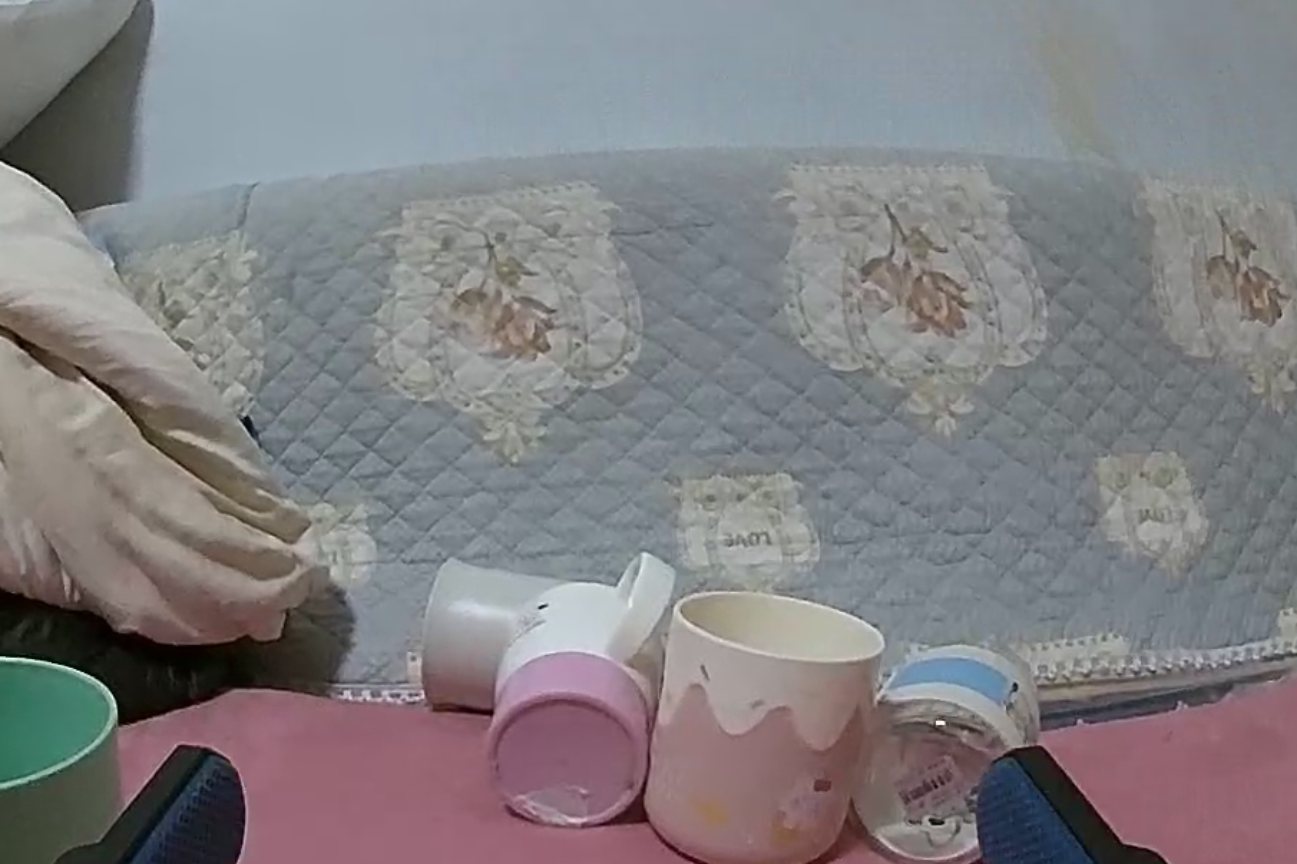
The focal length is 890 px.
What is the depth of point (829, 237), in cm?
59.2
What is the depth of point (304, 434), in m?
0.625
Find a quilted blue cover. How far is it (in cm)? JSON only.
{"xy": [1111, 426], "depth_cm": 55.2}
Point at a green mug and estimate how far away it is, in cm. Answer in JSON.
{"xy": [12, 742], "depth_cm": 21.0}
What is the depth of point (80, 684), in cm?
20.7
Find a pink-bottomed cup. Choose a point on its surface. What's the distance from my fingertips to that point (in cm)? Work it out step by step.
Where the fingertips would meet: at (619, 741), depth ≈ 12.9 cm
Pink-bottomed cup: at (768, 684), depth ≈ 29.6 cm
Ahead = object depth - fingertip depth = 29.6 - 12.9 = 16.7 cm
Right of the fingertips ≈ 5.3 cm
Down from the fingertips ≈ 2.8 cm
Distance = √(ahead² + right² + down²) = √(16.7² + 5.3² + 2.8²) = 17.7 cm
